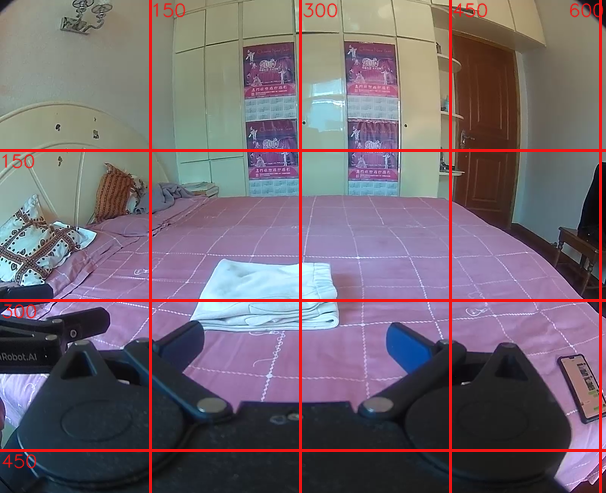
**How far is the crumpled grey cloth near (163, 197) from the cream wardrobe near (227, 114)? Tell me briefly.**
approx 36.7 inches

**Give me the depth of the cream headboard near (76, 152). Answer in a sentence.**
The camera is 38.0 inches from the cream headboard near (76, 152).

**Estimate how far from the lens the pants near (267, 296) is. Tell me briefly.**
Close to 22.2 inches.

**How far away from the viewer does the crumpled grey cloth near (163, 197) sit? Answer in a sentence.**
I'd say 55.4 inches.

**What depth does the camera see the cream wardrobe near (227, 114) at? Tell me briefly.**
Estimated at 75.0 inches.

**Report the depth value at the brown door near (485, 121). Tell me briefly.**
Close to 83.1 inches.

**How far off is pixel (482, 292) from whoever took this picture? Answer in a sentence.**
I'd say 23.0 inches.

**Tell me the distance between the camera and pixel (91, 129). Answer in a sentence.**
Pixel (91, 129) sits about 40.9 inches away.

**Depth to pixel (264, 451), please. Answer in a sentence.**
The depth is 1.8 inches.

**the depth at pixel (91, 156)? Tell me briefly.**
Somewhere near 42.4 inches.

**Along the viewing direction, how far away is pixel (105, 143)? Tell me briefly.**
Estimated at 45.9 inches.

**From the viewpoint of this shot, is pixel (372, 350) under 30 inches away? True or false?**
true

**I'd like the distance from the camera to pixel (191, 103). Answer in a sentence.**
That's 73.5 inches.

